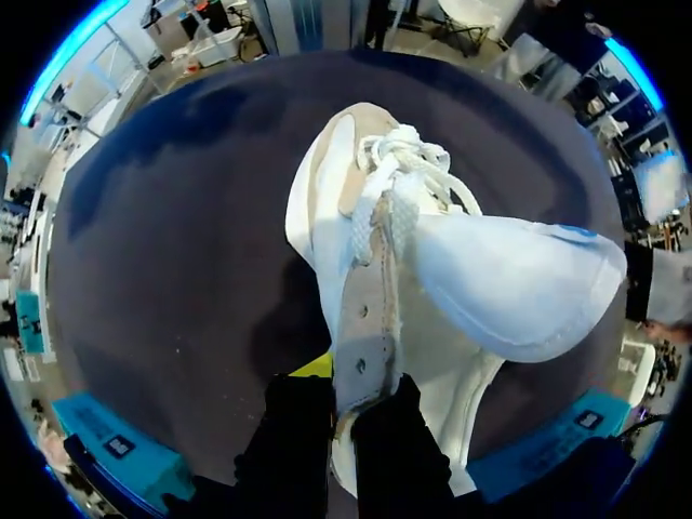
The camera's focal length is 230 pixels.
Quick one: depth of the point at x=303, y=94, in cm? 24 cm
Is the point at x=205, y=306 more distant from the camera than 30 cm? nope
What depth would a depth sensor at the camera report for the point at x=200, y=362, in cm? 21 cm
